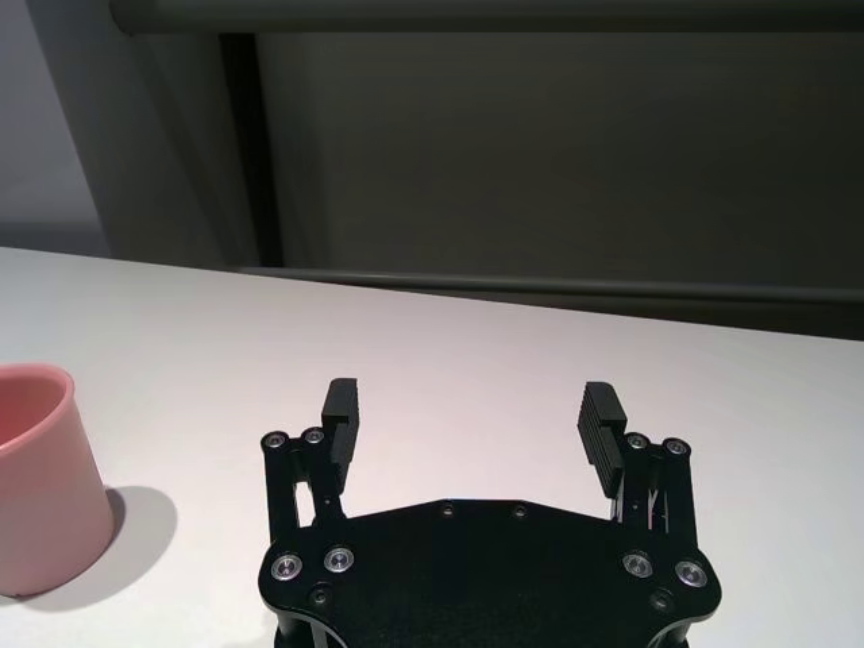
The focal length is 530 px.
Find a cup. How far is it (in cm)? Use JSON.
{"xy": [42, 478], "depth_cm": 20.3}
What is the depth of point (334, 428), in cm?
14.7
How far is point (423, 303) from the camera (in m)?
0.460
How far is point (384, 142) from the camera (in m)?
0.865
